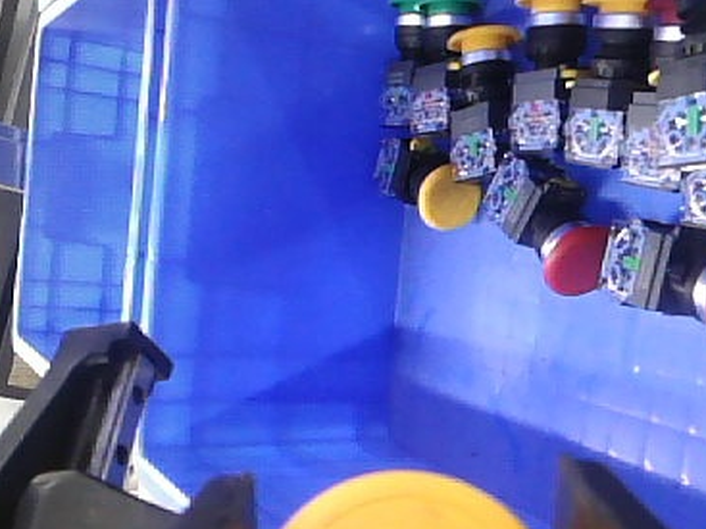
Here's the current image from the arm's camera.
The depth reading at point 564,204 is 435 millimeters.
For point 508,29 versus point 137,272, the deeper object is point 137,272.
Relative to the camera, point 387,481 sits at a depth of 119 millimeters.
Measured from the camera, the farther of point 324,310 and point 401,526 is point 324,310.
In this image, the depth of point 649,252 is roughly 376 millimeters.
